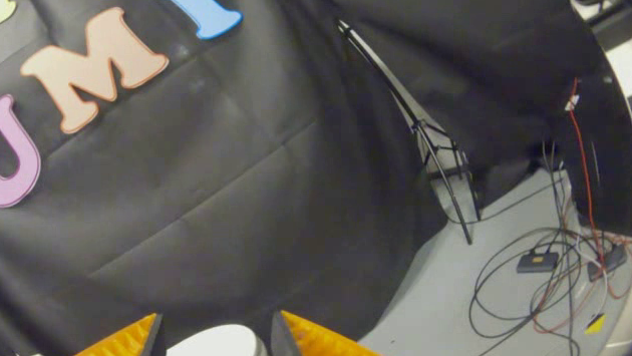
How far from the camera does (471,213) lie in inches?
37.00

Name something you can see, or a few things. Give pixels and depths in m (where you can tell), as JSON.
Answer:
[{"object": "thin black stand", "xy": [432, 150]}, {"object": "small dark box", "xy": [538, 263]}, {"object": "black cloth wall", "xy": [193, 186], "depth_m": 0.715}, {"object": "pale floor", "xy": [443, 316], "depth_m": 0.620}]

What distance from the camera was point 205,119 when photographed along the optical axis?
747 millimetres

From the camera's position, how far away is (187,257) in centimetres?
69.0

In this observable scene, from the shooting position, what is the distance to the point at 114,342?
9.3cm

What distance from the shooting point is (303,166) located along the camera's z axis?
79.4 centimetres

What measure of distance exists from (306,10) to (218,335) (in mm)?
1016

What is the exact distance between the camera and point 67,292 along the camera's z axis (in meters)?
0.59

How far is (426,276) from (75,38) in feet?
4.10

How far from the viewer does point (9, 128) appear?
1.889 ft

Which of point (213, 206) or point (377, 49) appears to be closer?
point (213, 206)

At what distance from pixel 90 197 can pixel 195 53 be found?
0.51 metres

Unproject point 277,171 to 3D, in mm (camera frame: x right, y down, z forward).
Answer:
(-92, -16, 772)

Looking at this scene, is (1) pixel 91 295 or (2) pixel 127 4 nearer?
(1) pixel 91 295

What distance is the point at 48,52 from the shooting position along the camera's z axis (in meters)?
0.62

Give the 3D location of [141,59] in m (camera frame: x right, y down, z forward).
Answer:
(-0.436, -0.364, 0.704)

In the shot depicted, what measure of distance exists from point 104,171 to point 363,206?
0.67m
